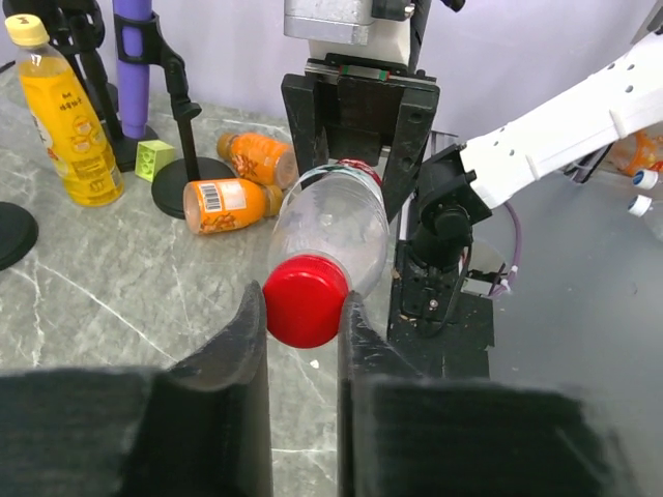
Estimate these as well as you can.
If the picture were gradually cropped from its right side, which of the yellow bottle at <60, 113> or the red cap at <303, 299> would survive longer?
the yellow bottle
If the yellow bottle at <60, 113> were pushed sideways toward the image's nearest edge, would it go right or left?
left
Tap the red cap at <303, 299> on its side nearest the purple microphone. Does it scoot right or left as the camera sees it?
right
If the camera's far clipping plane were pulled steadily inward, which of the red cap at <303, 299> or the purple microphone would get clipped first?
the purple microphone
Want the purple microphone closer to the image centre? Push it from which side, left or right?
left
